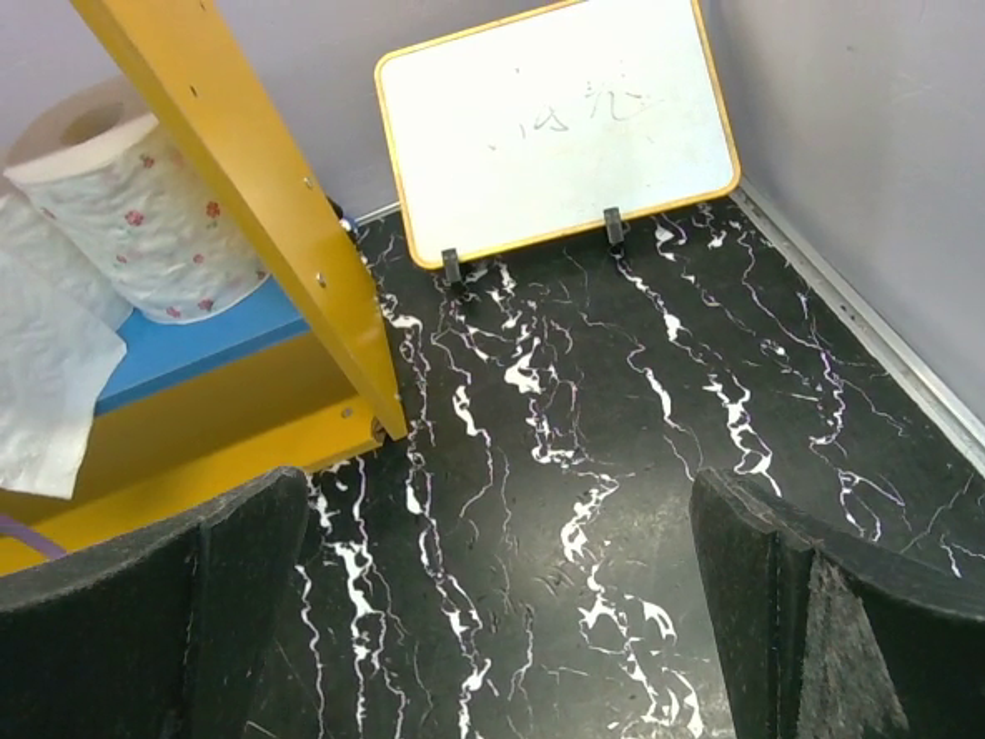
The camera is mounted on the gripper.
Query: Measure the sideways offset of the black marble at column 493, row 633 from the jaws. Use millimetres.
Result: left 16
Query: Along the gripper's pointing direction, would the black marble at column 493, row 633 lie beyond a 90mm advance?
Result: no
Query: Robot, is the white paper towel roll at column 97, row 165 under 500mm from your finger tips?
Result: yes
